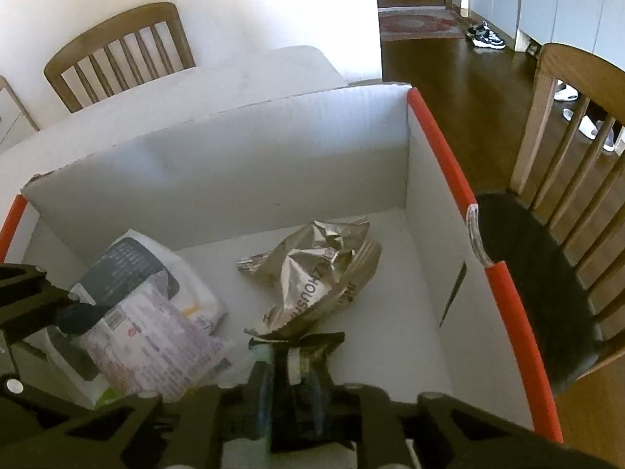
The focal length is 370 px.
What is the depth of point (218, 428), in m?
0.08
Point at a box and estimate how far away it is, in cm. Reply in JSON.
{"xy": [218, 187], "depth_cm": 23.5}
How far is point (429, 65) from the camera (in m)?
1.68
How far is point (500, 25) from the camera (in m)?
1.68
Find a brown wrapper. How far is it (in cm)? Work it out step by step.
Location: (316, 271)
Endpoints: (287, 236), (327, 314)
Apparent size = sqrt((327 - 287)^2 + (314 - 236)^2) = 88 px
Physical size ≈ 5.1 cm
Distance from the camera = focal length * physical size / apparent size = 370 * 5.1 / 88 = 21.4 cm
